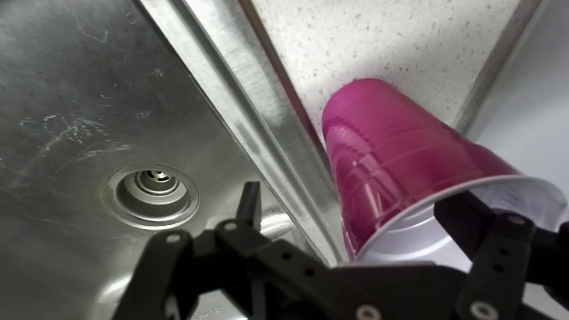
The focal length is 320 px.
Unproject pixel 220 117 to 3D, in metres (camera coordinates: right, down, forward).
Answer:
(-0.045, -0.026, 0.217)

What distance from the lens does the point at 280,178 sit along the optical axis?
0.25 meters

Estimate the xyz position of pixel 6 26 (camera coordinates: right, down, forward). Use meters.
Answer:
(-0.233, -0.108, 0.270)

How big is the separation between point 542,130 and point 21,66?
17.74 inches

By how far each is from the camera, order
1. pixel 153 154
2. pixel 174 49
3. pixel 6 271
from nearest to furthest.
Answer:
1. pixel 174 49
2. pixel 153 154
3. pixel 6 271

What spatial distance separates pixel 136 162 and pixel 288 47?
27.1 centimetres

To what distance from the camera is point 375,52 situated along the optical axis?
20.1 cm

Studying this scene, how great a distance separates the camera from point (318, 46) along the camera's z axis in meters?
0.19

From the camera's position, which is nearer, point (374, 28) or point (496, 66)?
point (374, 28)

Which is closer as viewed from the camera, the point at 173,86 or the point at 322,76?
the point at 322,76

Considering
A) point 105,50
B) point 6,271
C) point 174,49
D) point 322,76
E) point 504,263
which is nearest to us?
point 504,263

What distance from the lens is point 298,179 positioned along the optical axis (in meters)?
0.25

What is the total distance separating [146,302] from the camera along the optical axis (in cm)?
8.0

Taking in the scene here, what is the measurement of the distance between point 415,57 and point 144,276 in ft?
0.64

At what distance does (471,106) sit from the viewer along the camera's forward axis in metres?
0.24

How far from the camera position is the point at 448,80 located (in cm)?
22.3

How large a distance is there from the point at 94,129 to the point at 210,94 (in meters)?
0.21

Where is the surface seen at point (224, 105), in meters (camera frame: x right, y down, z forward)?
(-0.041, -0.033, 0.208)

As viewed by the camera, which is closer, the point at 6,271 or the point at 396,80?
the point at 396,80

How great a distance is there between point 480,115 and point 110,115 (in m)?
0.34

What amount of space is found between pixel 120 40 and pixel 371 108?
0.24m

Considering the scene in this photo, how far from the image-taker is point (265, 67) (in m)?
0.19

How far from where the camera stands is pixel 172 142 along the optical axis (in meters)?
0.37
